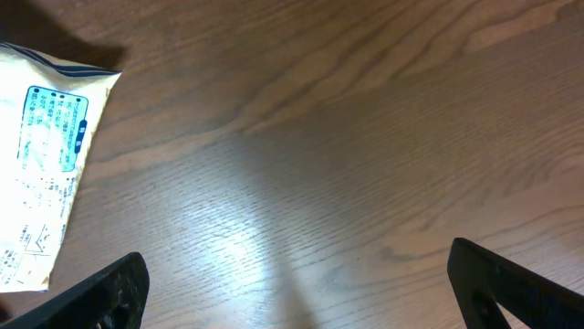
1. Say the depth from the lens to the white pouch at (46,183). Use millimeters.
The white pouch at (46,183) sits about 217 mm away.
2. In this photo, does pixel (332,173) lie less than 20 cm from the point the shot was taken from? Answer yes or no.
no
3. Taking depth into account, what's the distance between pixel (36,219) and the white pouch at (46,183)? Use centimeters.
3 cm or so.
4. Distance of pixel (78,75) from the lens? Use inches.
I'd estimate 8 in.
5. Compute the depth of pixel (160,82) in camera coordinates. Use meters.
It's roughly 0.24 m from the lens.
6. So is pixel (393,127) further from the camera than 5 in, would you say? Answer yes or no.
yes
